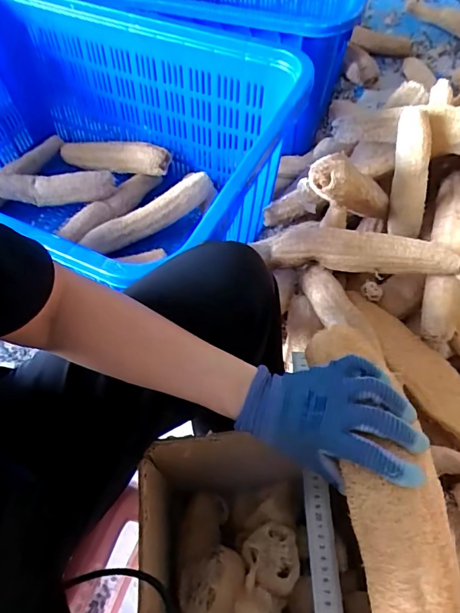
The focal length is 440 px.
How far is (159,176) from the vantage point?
1.087m

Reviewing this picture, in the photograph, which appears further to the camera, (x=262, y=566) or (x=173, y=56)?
(x=173, y=56)

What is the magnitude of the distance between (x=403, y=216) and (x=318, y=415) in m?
0.652

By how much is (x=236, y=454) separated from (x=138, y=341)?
0.807 feet

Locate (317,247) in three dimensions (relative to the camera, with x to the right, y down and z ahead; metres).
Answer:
(0.154, -0.104, 0.781)

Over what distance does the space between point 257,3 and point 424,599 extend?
5.306 ft

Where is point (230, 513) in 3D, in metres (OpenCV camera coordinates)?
(0.001, 0.337, 0.718)

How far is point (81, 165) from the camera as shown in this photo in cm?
114.1

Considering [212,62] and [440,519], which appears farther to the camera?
[212,62]

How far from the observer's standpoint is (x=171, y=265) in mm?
532

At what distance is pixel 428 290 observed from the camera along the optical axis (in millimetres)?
755

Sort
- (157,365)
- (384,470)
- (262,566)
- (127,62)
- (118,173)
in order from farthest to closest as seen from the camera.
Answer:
(118,173) > (127,62) > (262,566) > (157,365) > (384,470)

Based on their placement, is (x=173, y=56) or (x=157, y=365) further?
(x=173, y=56)

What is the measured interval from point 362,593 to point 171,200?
815 mm

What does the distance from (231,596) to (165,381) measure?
0.305 meters

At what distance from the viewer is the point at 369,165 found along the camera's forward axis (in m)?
0.915

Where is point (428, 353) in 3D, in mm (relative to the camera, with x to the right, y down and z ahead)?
(339, 81, 753)

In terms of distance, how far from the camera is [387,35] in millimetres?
1441

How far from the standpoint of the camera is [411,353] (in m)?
0.756

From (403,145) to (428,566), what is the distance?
0.713 m

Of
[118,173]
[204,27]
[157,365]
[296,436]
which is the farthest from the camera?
[118,173]

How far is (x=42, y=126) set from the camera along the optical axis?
4.098 feet

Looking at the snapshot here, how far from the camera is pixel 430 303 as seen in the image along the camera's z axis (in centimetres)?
73.9
